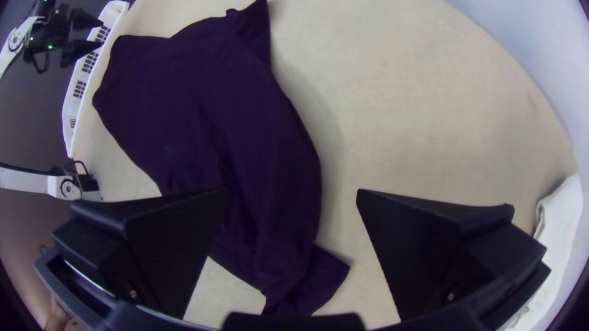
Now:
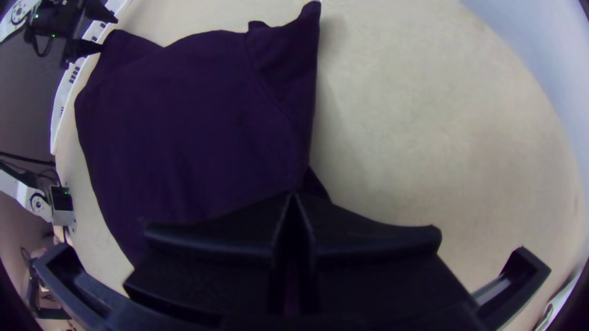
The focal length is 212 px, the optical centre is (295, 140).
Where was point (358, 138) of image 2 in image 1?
[296, 59]
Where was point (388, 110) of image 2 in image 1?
[313, 41]
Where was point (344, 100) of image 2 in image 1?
[287, 42]
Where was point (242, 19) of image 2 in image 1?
[220, 9]
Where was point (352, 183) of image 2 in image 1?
[297, 83]
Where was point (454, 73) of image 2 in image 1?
[360, 12]
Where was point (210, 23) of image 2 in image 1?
[201, 16]
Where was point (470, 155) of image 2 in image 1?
[377, 57]
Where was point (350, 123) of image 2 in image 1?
[291, 52]
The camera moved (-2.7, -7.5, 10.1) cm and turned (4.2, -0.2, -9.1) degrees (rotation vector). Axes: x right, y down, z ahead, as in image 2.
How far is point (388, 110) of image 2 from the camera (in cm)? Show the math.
Match in image 1: (313, 41)
Lens distortion: too large to triangulate
Depth by eye ≈ 14.2 cm
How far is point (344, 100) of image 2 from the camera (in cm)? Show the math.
Match in image 1: (287, 42)
Lens distortion: too large to triangulate
Depth by eye ≈ 15.0 cm
